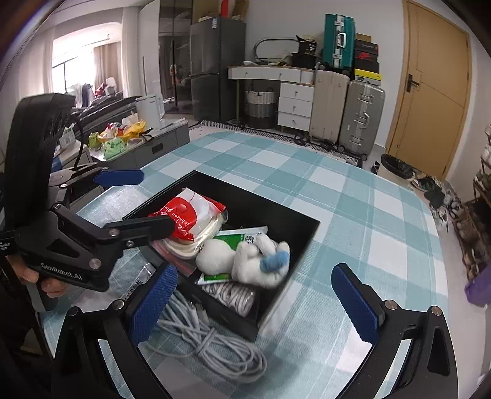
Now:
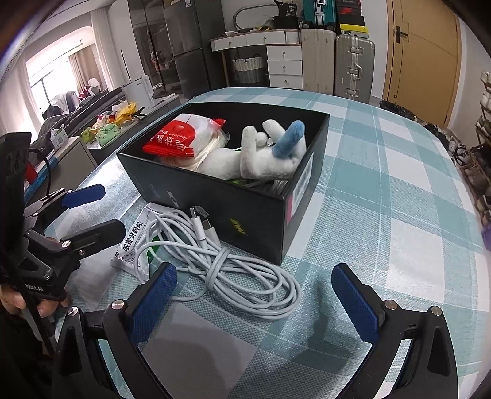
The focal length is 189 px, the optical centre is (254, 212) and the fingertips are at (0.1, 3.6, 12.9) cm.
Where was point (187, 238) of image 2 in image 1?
[184, 319]
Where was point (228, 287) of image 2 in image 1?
[212, 357]
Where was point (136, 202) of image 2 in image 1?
[136, 256]
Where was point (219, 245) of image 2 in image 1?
[208, 325]
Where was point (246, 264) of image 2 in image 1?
[227, 341]
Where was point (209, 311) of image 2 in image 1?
[195, 367]
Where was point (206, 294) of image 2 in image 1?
[194, 356]
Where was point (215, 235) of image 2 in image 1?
[206, 316]
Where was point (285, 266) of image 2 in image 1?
[257, 344]
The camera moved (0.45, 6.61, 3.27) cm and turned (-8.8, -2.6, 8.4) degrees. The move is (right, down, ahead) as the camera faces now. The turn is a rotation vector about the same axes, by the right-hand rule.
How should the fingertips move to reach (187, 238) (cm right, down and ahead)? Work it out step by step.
In image 1: (184, 319)
Lens distortion: too large to triangulate
Depth by eye ~ 14.1 cm
Right of the camera ~ -5.3 cm
Down from the camera ~ 2.0 cm
From the fingertips = (right, down, depth) - fingertips = (-5.3, 2.0, 14.1) - (0.1, 3.6, 12.9) = (-5.4, -1.6, 1.2) cm
Would the fingertips close on that exact spot? no
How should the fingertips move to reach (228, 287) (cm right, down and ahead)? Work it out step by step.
In image 1: (212, 357)
Lens distortion: too large to triangulate
Depth by eye ~ 12.7 cm
Right of the camera ~ -1.9 cm
Down from the camera ~ 5.4 cm
From the fingertips = (right, down, depth) - fingertips = (-1.9, 5.4, 12.7) - (0.1, 3.6, 12.9) = (-2.0, 1.8, -0.2) cm
Would the fingertips close on that exact spot? maybe
